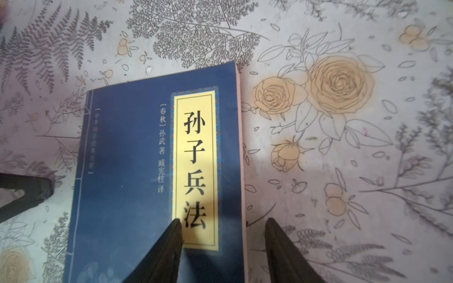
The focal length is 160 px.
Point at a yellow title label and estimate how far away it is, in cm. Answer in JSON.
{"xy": [196, 168], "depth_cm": 10.0}
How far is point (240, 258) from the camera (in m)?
0.087
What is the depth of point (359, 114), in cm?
9.9
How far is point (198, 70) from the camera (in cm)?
10.9
